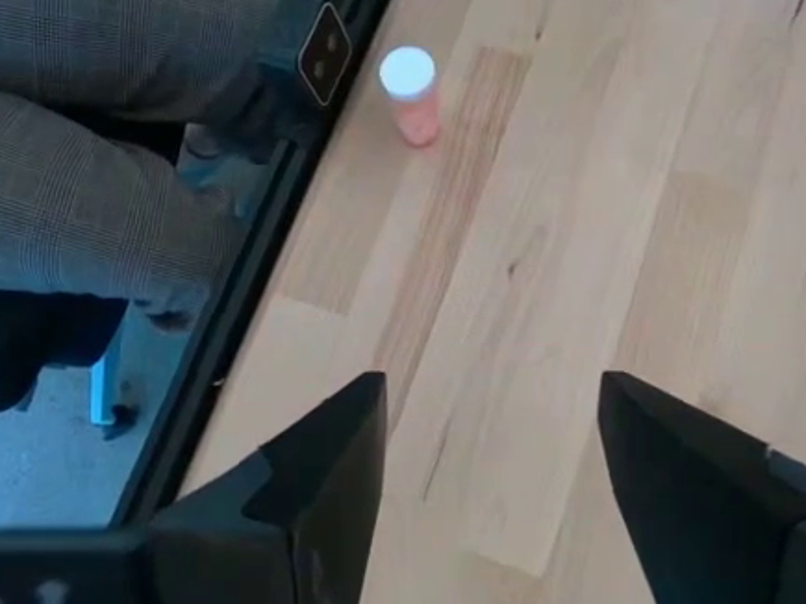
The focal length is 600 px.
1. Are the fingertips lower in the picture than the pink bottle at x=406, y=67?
yes
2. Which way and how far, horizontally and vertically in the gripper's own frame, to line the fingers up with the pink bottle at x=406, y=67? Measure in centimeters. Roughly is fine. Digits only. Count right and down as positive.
-3, -5
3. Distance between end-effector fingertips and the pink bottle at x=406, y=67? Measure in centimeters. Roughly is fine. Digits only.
22
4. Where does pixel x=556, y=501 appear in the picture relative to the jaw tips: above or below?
below
